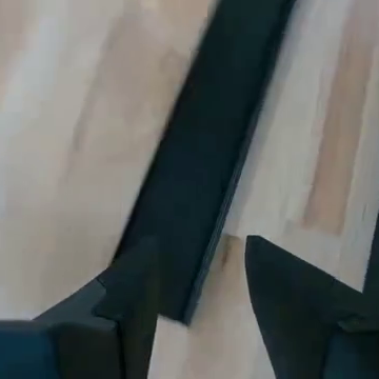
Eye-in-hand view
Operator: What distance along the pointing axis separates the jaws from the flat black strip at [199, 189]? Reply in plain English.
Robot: Looks like 0.08 m.
